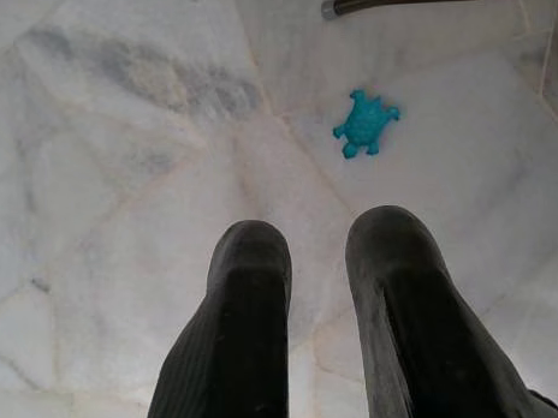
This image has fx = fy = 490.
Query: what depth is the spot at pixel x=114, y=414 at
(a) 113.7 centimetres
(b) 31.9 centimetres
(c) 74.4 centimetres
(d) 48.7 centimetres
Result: (c)
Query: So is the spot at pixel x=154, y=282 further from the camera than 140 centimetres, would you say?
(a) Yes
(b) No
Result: (b)
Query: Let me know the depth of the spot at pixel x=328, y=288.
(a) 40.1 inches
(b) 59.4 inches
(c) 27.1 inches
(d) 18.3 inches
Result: (c)
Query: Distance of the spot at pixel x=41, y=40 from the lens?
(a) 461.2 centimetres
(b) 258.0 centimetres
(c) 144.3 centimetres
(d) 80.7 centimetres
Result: (d)
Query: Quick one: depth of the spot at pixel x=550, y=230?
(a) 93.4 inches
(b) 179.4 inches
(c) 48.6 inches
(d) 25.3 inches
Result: (d)
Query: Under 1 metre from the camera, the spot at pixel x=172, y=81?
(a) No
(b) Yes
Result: (b)
